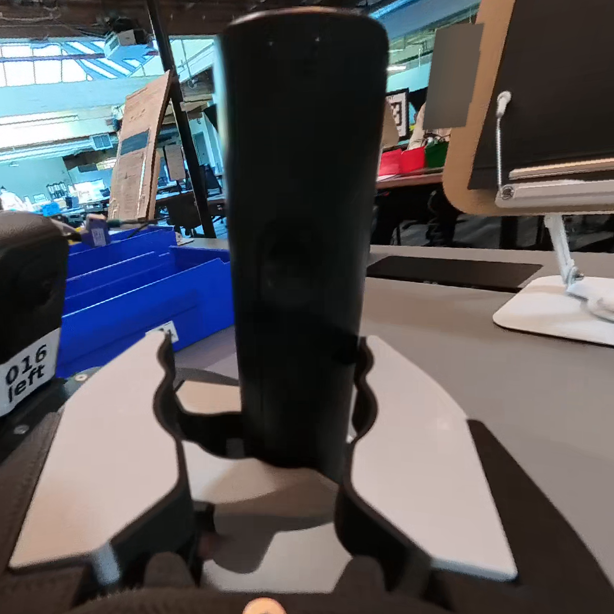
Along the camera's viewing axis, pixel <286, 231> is 11.0 centimetres out.
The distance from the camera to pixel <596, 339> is 38.6 centimetres.
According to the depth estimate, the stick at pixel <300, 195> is 10.7 centimetres from the camera.
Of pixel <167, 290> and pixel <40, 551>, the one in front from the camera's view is pixel <40, 551>.
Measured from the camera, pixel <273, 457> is 14.1 centimetres away.
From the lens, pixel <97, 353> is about 42.4 centimetres away.
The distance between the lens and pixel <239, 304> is 12.4 centimetres.
